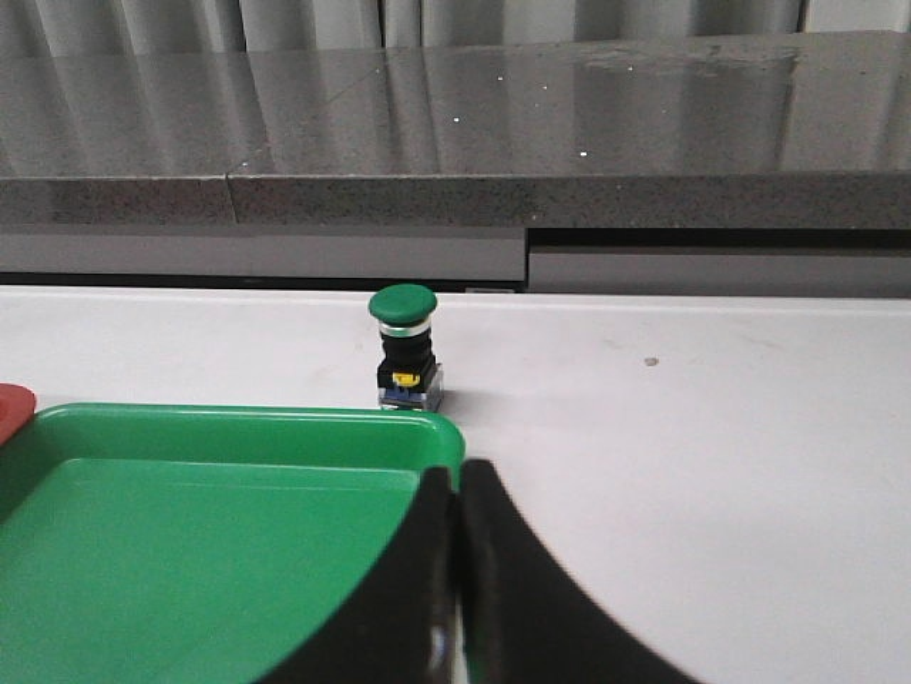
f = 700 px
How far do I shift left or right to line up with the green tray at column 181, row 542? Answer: left 135 mm
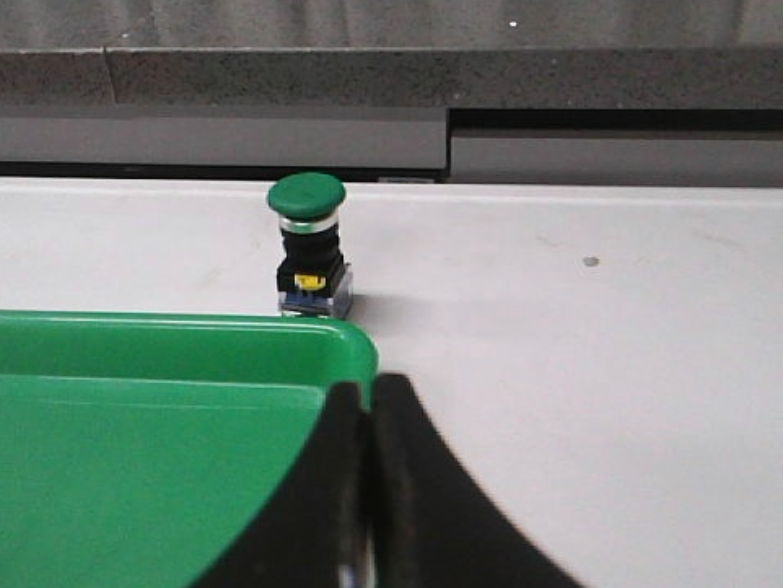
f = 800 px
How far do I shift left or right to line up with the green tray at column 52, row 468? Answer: left 135 mm
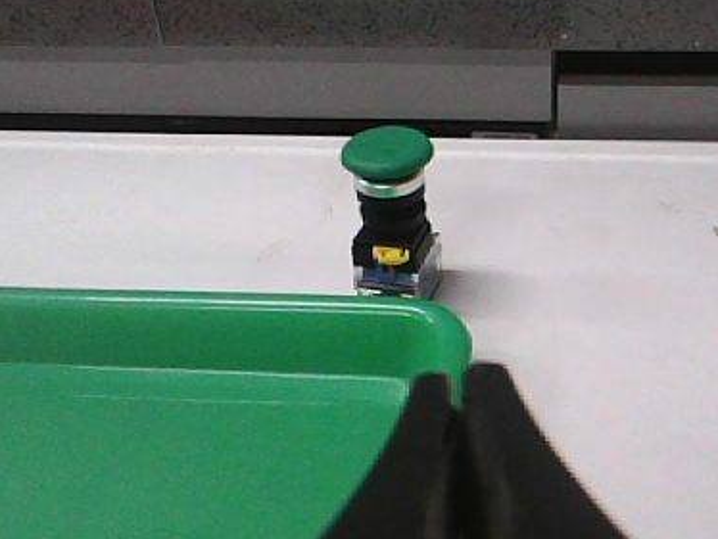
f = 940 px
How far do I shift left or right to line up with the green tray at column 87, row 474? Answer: left 134 mm
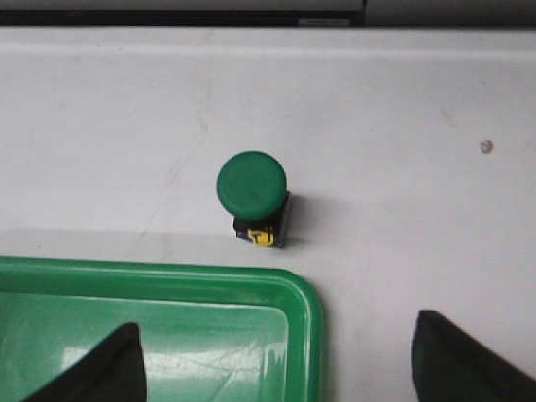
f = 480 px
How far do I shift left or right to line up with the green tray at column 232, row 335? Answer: left 31 mm
